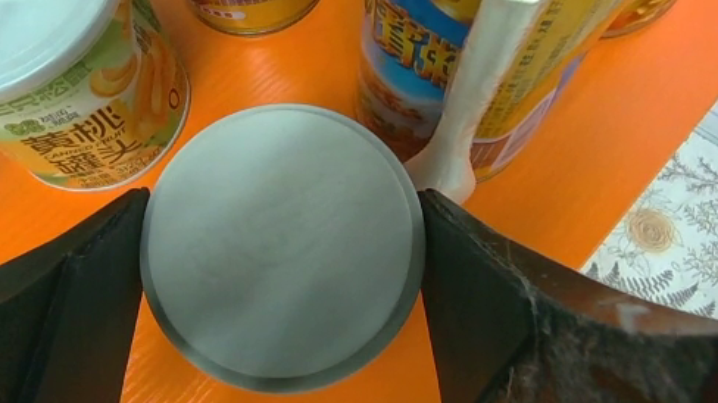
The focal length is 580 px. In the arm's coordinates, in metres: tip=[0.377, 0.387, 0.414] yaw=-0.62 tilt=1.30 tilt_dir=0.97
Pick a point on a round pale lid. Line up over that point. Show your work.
Round pale lid: pixel (284, 225)
Going straight down, the gripper lands at: (282, 193)
Error right in the picture ≈ 0.003 m
Error up in the picture ≈ -0.014 m
Picture right, in the arm's axes = (cos(yaw), sin(yaw)) = (cos(-0.62), sin(-0.62)) = (0.814, -0.581)
Picture up, in the arm's axes = (-sin(yaw), cos(yaw)) = (0.581, 0.814)
Move = error right * picture right + error up * picture up = 0.003 * (0.814, -0.581) + (-0.014) * (0.581, 0.814) = (-0.006, -0.013) m
Goal = tip + move = (0.377, 0.387) + (-0.006, -0.013) = (0.371, 0.374) m
Length of the move = sqrt((-0.006)^2 + (-0.013)^2) = 0.014 m
Already lined up (within 0.02 m)? 0.014 < 0.02, so yes
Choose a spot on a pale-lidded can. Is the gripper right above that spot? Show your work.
Pale-lidded can: pixel (3, 12)
Going straight down, the gripper lands at: (282, 193)
Error right in the picture ≈ -0.068 m
Error up in the picture ≈ 0.040 m
Picture right, in the arm's axes = (cos(yaw), sin(yaw)) = (cos(-0.62), sin(-0.62)) = (0.814, -0.581)
Picture up, in the arm's axes = (-sin(yaw), cos(yaw)) = (0.581, 0.814)
Move = error right * picture right + error up * picture up = -0.068 * (0.814, -0.581) + 0.040 * (0.581, 0.814) = (-0.032, 0.072) m
Goal = tip + move = (0.377, 0.387) + (-0.032, 0.072) = (0.345, 0.459) m
Length of the move = sqrt((-0.032)^2 + 0.072^2) = 0.079 m
Lined up (within 0.02 m)? 0.079 >= 0.02, so no
